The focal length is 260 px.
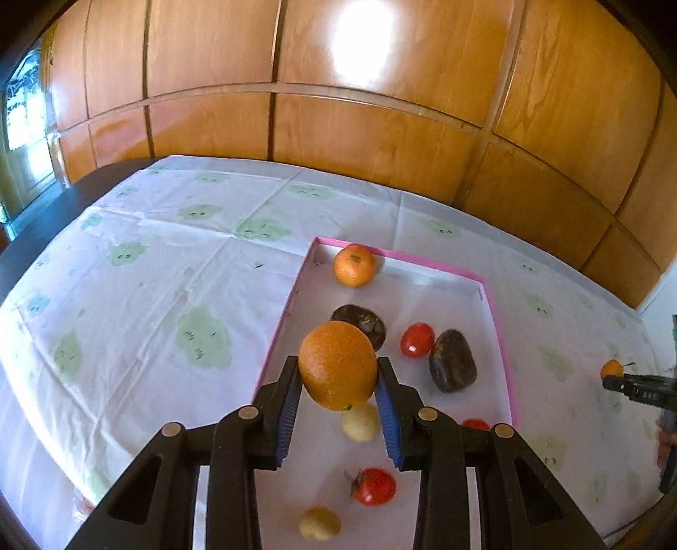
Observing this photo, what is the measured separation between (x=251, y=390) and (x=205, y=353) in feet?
0.166

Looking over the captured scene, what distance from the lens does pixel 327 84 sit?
33.8cm

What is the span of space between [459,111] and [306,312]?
1.327 ft

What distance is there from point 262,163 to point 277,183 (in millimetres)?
108

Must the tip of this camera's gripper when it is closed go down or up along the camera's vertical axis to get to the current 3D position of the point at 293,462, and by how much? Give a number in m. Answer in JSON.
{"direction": "down", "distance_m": 0.073}

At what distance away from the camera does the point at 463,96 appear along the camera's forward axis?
11.56 inches

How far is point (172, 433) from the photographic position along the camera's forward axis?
0.058 m

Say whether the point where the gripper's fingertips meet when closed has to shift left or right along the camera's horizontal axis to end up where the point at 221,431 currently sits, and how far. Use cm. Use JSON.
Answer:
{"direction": "left", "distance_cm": 3.3}

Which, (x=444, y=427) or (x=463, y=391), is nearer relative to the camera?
(x=444, y=427)

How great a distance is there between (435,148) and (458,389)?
39.4 centimetres

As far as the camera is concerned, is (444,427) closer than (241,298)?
Yes

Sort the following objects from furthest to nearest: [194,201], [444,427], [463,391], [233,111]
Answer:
[233,111] > [194,201] > [463,391] > [444,427]

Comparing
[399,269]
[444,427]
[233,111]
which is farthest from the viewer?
[233,111]

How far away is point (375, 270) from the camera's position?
24.0 centimetres

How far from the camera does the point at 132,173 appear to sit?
1.346 feet

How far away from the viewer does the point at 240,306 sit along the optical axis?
0.728 feet

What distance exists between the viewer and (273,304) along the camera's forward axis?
229mm

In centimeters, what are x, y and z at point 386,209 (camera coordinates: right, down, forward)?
(7.5, -12.8, 37.1)

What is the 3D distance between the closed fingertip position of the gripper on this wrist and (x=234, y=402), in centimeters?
9.2

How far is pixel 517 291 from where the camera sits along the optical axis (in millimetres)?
301

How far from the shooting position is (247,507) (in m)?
0.039

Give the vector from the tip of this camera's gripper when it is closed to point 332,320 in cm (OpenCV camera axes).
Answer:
(-0.3, -1.6, 6.4)

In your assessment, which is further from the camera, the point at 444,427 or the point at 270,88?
the point at 270,88

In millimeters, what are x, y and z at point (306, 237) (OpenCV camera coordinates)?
(-34, -67, 295)

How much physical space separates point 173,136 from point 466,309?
0.695m

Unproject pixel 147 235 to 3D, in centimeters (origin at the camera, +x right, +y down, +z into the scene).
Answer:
(-25.1, -7.9, 27.3)

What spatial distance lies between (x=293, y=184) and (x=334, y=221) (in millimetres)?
119
